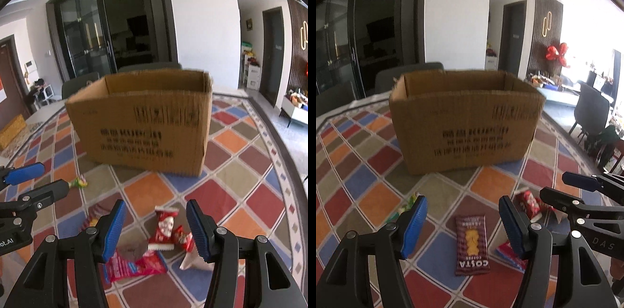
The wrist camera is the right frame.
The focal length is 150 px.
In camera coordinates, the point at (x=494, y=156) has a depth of 265 mm.
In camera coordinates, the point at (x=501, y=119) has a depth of 205 mm.
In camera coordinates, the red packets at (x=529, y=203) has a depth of 205 mm.
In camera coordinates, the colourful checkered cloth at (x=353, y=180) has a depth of 230 mm.
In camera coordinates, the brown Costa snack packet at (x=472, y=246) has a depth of 168 mm.
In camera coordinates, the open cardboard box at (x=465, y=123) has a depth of 198 mm.
